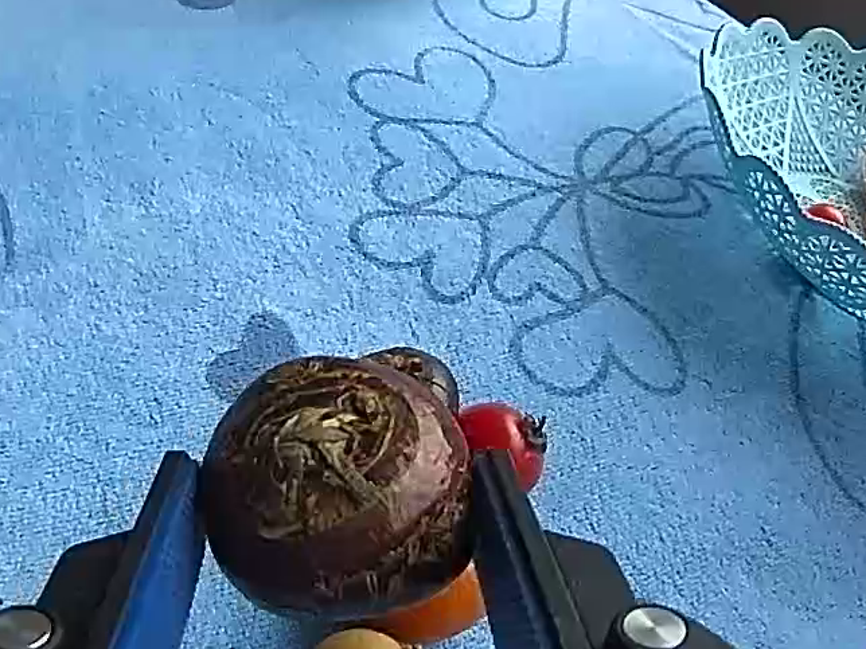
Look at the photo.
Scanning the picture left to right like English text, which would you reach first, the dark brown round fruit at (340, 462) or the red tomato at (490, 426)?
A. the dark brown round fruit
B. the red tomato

A

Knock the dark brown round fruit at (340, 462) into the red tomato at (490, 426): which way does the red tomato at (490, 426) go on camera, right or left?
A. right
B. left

A

